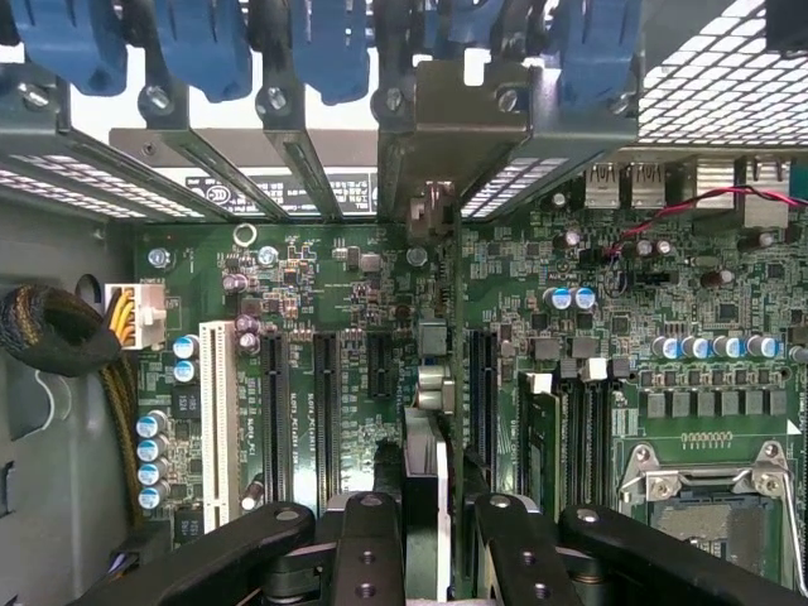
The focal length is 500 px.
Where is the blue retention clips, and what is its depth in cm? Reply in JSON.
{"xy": [203, 51], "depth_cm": 7.4}
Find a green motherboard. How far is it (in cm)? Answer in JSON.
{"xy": [316, 289], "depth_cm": 19.6}
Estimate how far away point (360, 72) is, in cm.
7.9
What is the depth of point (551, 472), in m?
0.178
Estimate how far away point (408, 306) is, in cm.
19.8
